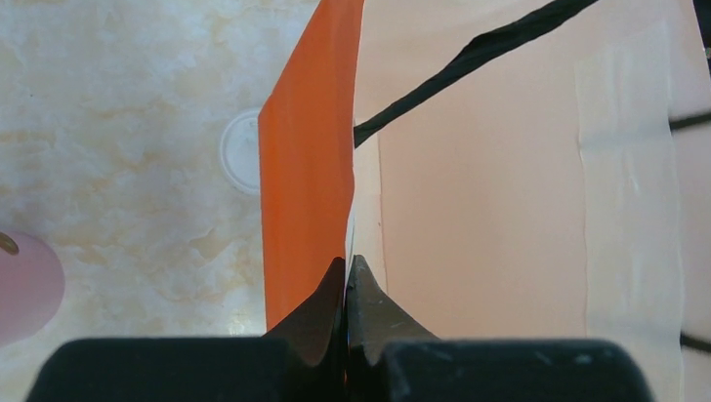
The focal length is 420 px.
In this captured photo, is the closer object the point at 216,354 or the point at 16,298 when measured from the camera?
the point at 216,354

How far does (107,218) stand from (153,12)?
22.9 cm

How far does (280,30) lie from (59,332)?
397 millimetres

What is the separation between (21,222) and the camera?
0.40 m

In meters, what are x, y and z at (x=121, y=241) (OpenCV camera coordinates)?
(-0.237, 0.041, 0.421)

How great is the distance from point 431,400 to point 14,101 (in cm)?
51.9

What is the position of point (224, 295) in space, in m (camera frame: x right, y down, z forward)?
(-0.140, 0.100, 0.445)

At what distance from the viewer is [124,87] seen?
44.0 centimetres

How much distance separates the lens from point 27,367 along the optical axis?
1.256 ft

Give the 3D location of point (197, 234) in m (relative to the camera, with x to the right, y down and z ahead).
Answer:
(-0.167, 0.036, 0.444)

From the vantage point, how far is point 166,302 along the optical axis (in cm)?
42.6

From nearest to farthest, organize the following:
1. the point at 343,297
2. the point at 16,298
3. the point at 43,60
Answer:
1. the point at 343,297
2. the point at 16,298
3. the point at 43,60

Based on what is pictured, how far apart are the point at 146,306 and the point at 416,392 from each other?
1.491 ft

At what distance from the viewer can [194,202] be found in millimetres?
447

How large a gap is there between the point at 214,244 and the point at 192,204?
0.05 m

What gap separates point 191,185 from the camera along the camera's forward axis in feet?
1.47

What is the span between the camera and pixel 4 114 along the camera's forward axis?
40.2 cm

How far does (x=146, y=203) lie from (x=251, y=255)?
0.12m

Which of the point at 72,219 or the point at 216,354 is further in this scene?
the point at 72,219

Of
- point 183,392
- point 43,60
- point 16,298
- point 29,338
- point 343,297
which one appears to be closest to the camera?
point 183,392

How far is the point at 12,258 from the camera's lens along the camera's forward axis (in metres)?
0.31

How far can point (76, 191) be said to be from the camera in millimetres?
414

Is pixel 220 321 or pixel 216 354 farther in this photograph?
pixel 220 321
